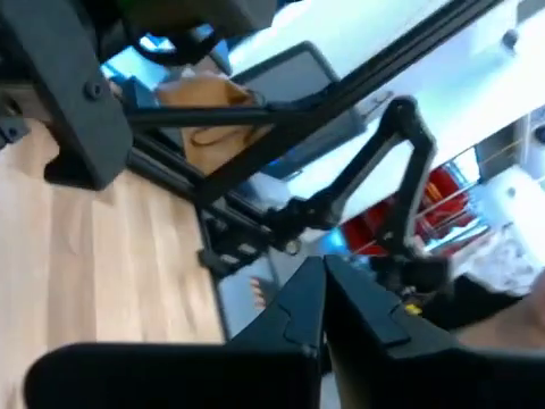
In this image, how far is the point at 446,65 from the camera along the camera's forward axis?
9.149 feet

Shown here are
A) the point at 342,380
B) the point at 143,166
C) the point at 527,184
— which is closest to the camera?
the point at 342,380

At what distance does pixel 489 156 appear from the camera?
12.245ft

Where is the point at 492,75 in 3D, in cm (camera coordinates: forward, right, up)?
(272.2, 165.7, 97.2)

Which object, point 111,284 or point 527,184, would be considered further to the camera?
point 527,184

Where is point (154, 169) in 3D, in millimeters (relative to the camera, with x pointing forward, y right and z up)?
(521, -165, 49)

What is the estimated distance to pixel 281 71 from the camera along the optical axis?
141.5 centimetres

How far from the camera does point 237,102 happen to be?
1.342m

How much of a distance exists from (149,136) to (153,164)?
5.4 centimetres

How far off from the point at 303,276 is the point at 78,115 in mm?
73

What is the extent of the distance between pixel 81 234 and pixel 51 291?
0.243 ft

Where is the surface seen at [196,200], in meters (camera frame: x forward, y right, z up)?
(0.590, -0.120, 0.006)

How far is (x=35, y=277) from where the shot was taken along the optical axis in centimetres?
30.4

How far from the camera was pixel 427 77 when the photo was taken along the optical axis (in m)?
2.828

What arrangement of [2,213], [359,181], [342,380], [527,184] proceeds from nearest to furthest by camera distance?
1. [342,380]
2. [2,213]
3. [359,181]
4. [527,184]

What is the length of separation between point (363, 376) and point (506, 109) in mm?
3277

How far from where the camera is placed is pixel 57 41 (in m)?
0.091

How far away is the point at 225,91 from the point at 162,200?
0.906 meters

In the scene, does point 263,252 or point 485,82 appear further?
point 485,82

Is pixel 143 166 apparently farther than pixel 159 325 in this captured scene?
Yes

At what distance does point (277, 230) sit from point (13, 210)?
508 mm

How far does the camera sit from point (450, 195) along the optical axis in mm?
3564

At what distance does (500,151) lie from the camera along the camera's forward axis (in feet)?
12.148
